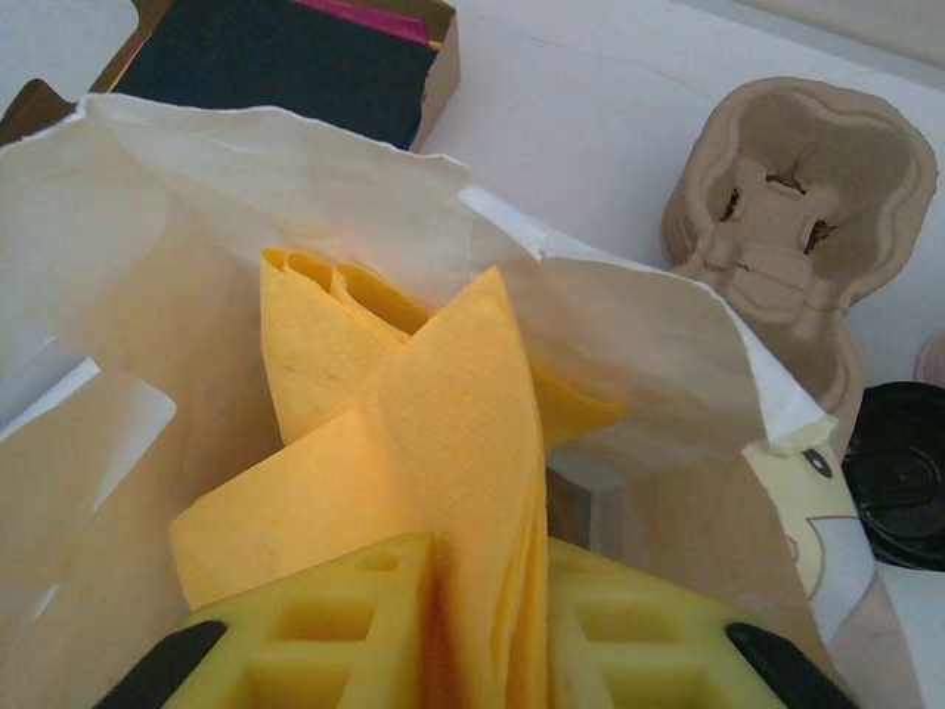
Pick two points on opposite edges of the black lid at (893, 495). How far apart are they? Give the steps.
Actual size ~ 8.8 cm
Opposite edges: (893, 383), (893, 564)
Size in the image = 564 - 383 = 181 px
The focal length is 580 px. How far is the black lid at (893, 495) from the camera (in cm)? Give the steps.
Distance = focal length * actual size / size in the image = 580 * 8.8 / 181 = 28.2 cm
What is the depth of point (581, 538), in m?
0.26
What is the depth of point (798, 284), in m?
0.26
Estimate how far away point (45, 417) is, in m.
0.08
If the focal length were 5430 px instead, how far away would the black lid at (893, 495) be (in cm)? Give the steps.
Distance = focal length * actual size / size in the image = 5430 * 8.8 / 181 = 264.0 cm
